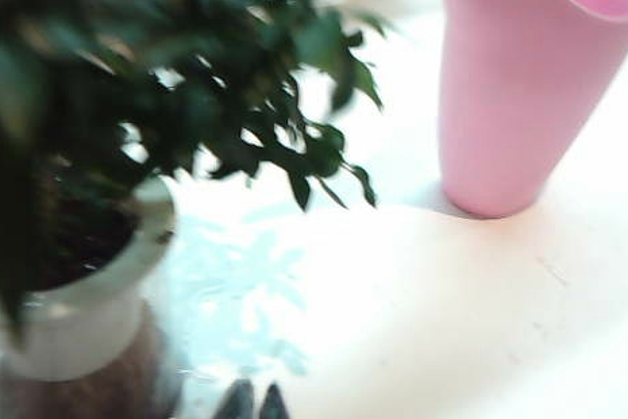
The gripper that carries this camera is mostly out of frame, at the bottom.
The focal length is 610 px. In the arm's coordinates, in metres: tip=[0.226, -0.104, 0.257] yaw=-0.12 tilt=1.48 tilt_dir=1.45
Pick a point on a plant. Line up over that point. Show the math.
Plant: at (64, 348)
Going straight down, the gripper lands: below the picture
Gap right in the picture ≈ -0.095 m
Gap up in the picture ≈ 0.113 m
Picture right, in the arm's axes = (cos(yaw), sin(yaw)) = (cos(-0.12), sin(-0.12)) = (0.993, -0.120)
Picture up, in the arm's axes = (-sin(yaw), cos(yaw)) = (0.120, 0.993)
Move = gap right × picture right + gap up × picture up = -0.095 × (0.993, -0.120) + 0.113 × (0.120, 0.993) = (-0.081, 0.124) m
Target = tip + move = (0.226, -0.104) + (-0.081, 0.124) = (0.145, 0.020) m
Length of the move = √((-0.081)² + 0.124²) = 0.148 m
Lined up already (within 0.02 m)? 0.148 ≥ 0.02, so no
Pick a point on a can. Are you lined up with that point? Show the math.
Can: at (524, 66)
Going straight down, the gripper lands: below the picture
Gap right in the picture ≈ 0.140 m
Gap up in the picture ≈ 0.299 m
Picture right, in the arm's axes = (cos(yaw), sin(yaw)) = (cos(-0.12), sin(-0.12)) = (0.993, -0.120)
Picture up, in the arm's axes = (-sin(yaw), cos(yaw)) = (0.120, 0.993)
Move = gap right × picture right + gap up × picture up = 0.140 × (0.993, -0.120) + 0.299 × (0.120, 0.993) = (0.175, 0.280) m
Target = tip + move = (0.226, -0.104) + (0.175, 0.280) = (0.401, 0.176) m
Length of the move = √(0.175² + 0.280²) = 0.330 m
Lined up (within 0.02 m)? 0.330 ≥ 0.02, so no
